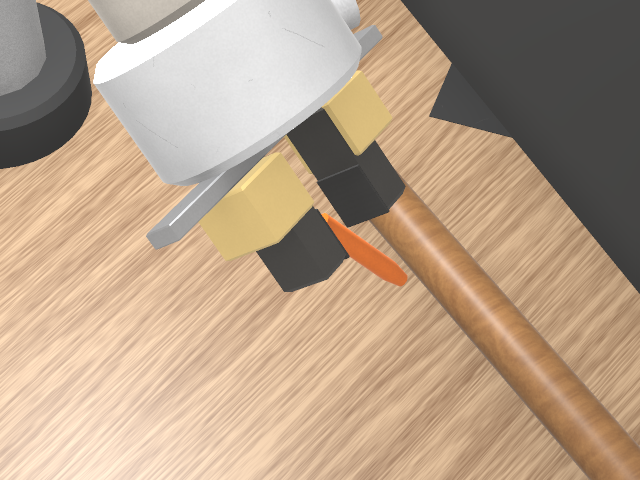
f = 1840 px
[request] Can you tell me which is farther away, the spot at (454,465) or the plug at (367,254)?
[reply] The spot at (454,465)
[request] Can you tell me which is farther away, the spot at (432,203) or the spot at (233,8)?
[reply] The spot at (432,203)
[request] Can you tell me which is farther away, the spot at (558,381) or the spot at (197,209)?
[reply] The spot at (558,381)
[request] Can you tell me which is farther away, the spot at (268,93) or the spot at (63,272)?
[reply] The spot at (63,272)
